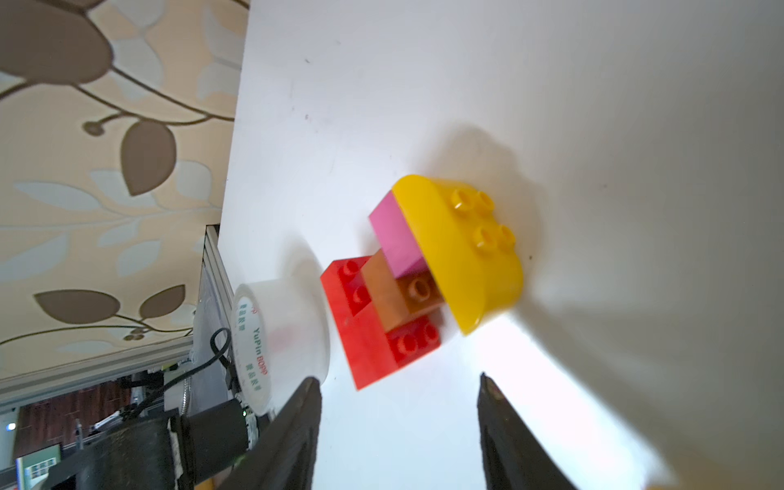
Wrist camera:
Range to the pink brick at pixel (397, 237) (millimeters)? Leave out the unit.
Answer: 109
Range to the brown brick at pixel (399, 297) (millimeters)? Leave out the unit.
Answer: 112
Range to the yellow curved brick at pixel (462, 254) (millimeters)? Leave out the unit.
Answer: 91
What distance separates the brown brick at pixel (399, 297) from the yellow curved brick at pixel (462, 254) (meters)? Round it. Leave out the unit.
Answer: 0.03
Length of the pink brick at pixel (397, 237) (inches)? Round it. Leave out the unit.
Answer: 1
